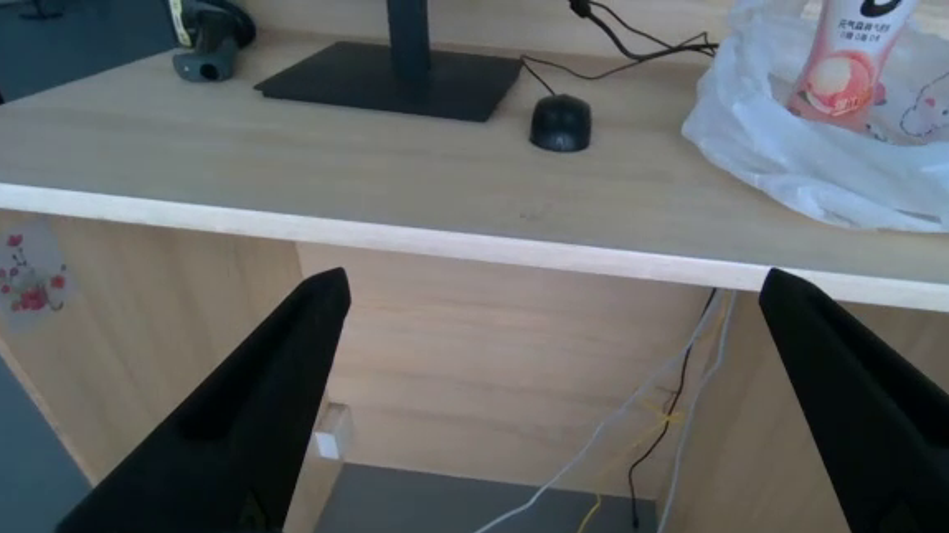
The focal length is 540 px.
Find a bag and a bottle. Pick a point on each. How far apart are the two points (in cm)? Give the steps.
Bag: at (943, 172), depth ≈ 27.4 cm
Bottle: at (859, 30), depth ≈ 39.6 cm
Offset in the image plane ≈ 14.2 cm
Depth offset = 39.6 - 27.4 = 12.2 cm
Straight-line distance = √(offset in the image plane² + depth offset²) = √(14.2² + 12.2²) = 18.7 cm
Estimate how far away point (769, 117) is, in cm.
36.5
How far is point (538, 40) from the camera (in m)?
0.69
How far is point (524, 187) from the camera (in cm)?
37.3
